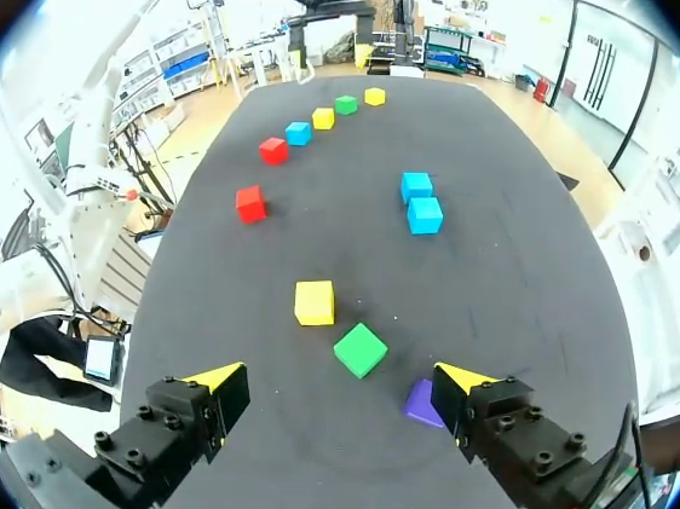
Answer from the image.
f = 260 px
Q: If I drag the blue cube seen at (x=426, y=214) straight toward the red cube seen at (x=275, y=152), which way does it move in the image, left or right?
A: Left
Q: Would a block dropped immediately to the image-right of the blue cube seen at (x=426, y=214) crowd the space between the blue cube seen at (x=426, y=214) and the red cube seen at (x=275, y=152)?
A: No
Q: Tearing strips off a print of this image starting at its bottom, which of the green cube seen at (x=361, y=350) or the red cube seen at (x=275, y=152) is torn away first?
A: The green cube
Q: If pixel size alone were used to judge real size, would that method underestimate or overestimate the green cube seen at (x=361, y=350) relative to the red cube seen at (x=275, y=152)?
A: Overestimate
